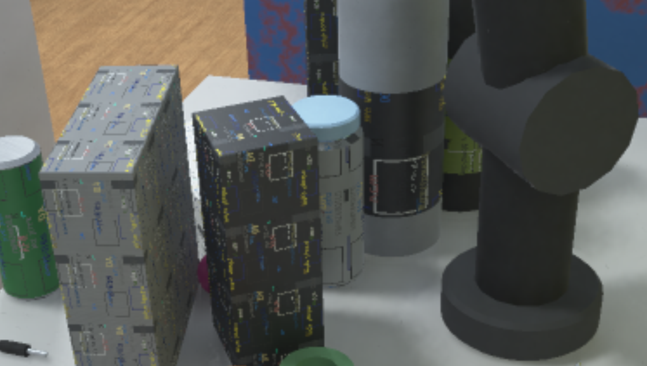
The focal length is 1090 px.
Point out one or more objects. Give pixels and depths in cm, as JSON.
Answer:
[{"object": "bottle", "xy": [396, 68], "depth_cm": 86.5}, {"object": "can", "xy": [18, 215], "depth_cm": 86.3}, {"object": "box", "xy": [124, 233], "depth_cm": 71.0}]

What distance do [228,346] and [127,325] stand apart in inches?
4.09

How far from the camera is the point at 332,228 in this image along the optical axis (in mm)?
877

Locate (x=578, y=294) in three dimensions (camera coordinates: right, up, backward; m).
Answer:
(0.192, -0.085, -0.838)

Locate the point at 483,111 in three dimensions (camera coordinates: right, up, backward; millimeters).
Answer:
(108, 48, -762)

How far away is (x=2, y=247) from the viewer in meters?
0.880

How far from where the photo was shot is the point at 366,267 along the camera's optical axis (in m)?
0.938

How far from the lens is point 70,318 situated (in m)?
0.748

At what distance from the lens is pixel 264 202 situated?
747 millimetres

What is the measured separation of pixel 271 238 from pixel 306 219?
0.028 metres

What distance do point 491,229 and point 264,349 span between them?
189 mm

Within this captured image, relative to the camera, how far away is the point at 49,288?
90.6 centimetres

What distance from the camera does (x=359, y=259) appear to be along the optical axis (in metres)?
0.911

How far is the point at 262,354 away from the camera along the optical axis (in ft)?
2.653
